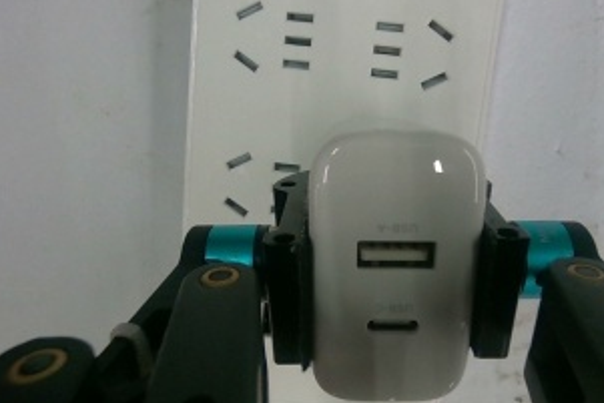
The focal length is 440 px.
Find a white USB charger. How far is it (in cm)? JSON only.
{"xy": [394, 191], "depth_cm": 8.7}
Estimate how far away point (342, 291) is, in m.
0.093
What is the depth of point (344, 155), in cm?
8.6
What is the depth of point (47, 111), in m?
0.156
